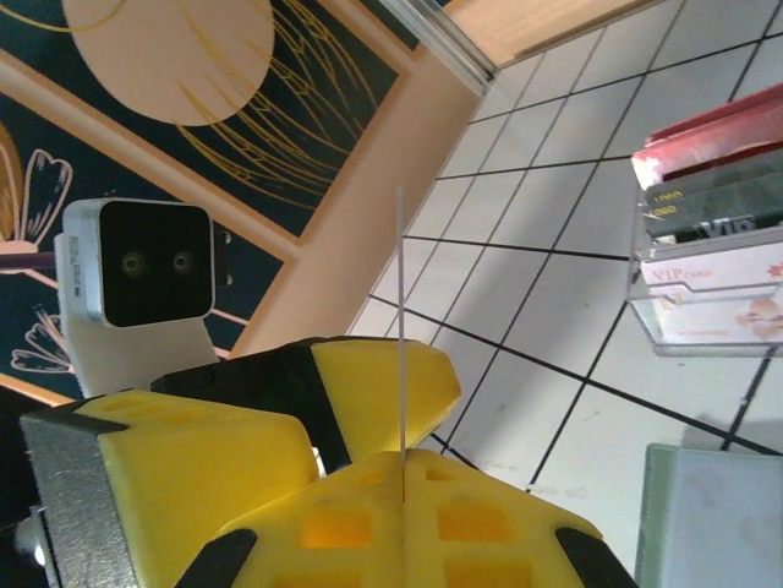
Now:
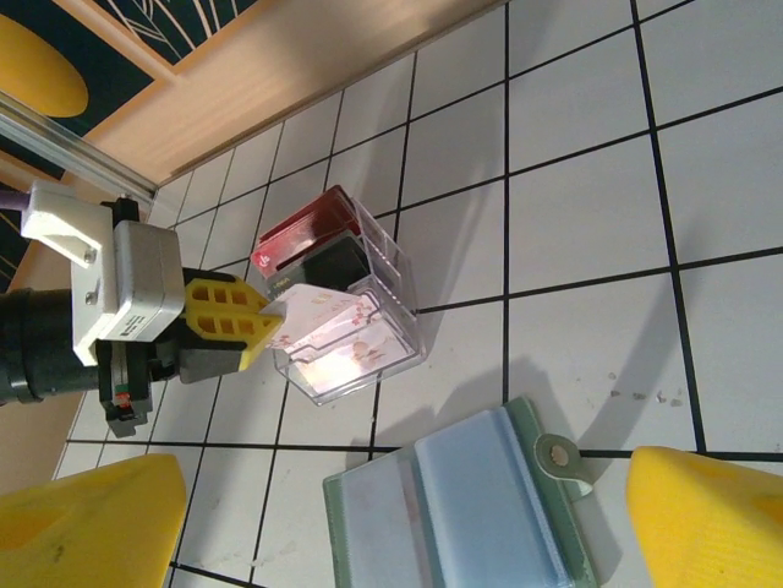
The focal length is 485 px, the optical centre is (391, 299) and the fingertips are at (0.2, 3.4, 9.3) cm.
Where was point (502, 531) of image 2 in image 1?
out of view
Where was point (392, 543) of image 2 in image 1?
[741, 567]
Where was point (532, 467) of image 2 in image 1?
out of view
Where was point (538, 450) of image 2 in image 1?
out of view
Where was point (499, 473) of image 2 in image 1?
out of view
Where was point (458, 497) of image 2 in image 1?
out of view
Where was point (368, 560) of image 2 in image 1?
[694, 563]
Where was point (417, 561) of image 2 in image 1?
out of view
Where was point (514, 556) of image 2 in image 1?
out of view
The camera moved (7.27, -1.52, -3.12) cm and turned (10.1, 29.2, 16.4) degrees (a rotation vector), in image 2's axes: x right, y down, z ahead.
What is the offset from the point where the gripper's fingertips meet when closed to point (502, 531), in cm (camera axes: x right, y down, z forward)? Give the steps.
Same point in image 1: out of view, so can't triangulate
Depth ≈ 25.6 cm
Right of the camera ≈ 5.9 cm
Down from the camera ≈ 12.4 cm
From the fingertips = (right, down, depth) − fingertips = (5.9, 12.4, 25.6) − (0.2, 3.4, 9.3) = (5.7, 9.0, 16.3) cm
Between the fingers? no
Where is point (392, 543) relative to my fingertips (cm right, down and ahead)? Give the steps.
Same point in image 1: (741, 567)
Lens distortion: small
With the camera's turn undone = (741, 567) rotated by (-10.1, -29.2, -16.4) degrees = (524, 546)
Disparity in x = 524 − 392 = 132 px
Pixels from centre = 524 − 391 = 133 px
Depth = (focal length × move right − pixels from centre × move ahead) / disparity = (485 × 7.27 − 133 × (-3.12)) / 132 = (3525.95 − (-414.96)) / 132 = 3940.91 / 132 = 29.9 cm
Right of the camera = (x − centre x) × depth / focal length = (392 − 391) × 29.9 / 485 = 0.1 cm
Down from the camera = (y − centre y) × depth / focal length = (543 − 299) × 29.9 / 485 = 15.0 cm
From the fingertips = (right, down, depth) − fingertips = (0.1, 15.0, 29.9) − (0.2, 3.4, 9.3) = (-0.1, 11.6, 20.6) cm
Between the fingers? no
